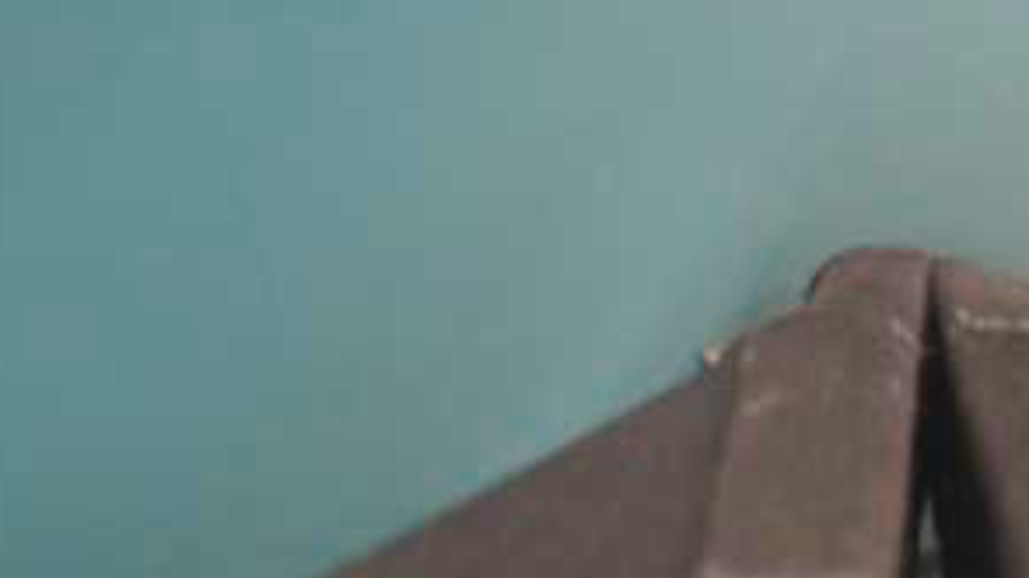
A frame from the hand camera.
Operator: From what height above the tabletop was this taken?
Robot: 21.1 cm
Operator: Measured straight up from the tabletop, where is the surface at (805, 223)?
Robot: 0.0 cm
